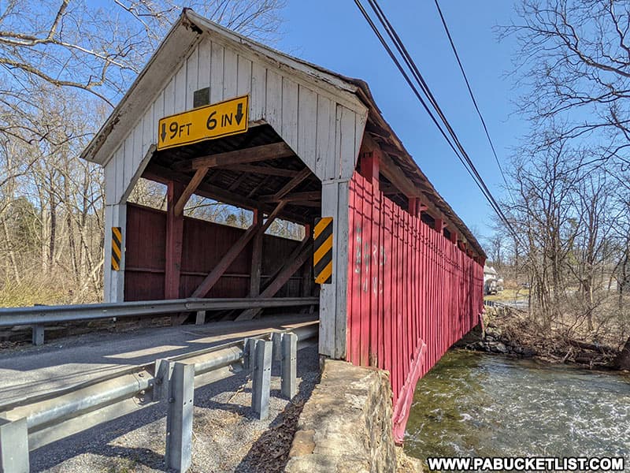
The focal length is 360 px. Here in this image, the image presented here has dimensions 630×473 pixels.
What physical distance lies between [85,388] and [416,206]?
527 cm

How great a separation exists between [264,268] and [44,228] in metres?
9.57

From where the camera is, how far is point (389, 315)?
430 centimetres

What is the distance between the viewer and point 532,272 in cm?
1589

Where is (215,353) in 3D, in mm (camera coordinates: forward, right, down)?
(2143, -596, 700)

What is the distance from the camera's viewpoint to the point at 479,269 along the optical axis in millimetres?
15172

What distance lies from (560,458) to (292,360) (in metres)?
4.79

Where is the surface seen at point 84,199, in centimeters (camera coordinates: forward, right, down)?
(1282, -825, -131)

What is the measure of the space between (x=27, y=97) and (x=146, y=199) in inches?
263

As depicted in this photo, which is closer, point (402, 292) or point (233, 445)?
point (233, 445)

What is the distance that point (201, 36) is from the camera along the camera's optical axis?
423 centimetres

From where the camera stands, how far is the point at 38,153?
1057 centimetres

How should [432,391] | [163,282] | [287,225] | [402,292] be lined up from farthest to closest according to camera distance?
[287,225] → [432,391] → [163,282] → [402,292]

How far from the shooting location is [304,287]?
926 cm

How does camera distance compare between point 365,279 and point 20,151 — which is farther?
point 20,151

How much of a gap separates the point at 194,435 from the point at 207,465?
295mm

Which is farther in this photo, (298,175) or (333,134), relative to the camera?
(298,175)

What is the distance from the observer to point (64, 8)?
23.2ft

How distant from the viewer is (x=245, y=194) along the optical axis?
23.5 feet

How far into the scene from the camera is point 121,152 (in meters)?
4.96

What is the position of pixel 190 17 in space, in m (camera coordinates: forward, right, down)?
(4.11, -1.43, -2.51)

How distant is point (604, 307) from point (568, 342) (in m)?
2.72

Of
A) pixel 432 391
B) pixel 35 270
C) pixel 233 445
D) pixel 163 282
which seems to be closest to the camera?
pixel 233 445
